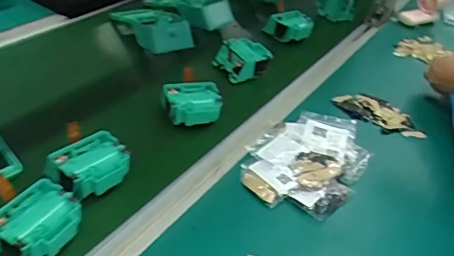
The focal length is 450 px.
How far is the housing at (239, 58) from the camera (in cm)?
74.5
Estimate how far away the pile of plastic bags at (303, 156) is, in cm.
59.1
